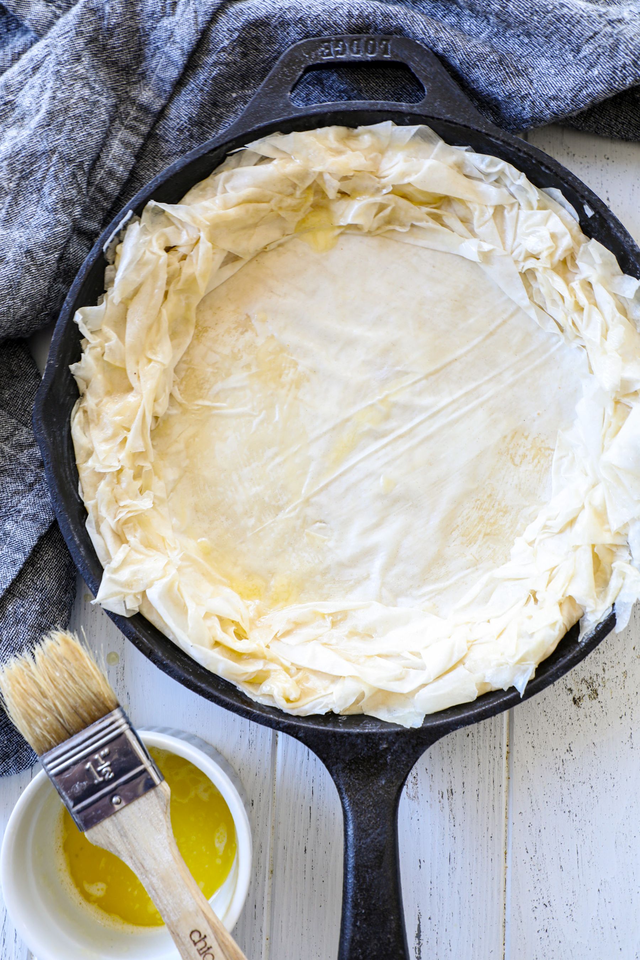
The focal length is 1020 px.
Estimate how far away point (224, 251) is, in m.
0.449
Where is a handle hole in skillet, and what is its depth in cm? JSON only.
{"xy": [357, 84], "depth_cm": 44.9}
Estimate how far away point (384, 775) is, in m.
0.403
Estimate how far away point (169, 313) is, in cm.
44.3
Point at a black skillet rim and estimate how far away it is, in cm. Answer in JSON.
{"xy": [53, 439], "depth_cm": 41.2}
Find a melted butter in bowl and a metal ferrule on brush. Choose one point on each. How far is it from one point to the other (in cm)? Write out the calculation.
Melted butter in bowl: pixel (189, 835), depth ≈ 44.3 cm
Metal ferrule on brush: pixel (101, 769), depth ≈ 38.0 cm
Gap in the image plane ≈ 5.3 cm
Depth gap = 44.3 − 38.0 = 6.3 cm
Total distance = √(gap in the image plane² + depth gap²) = √(5.3² + 6.3²) = 8.2 cm
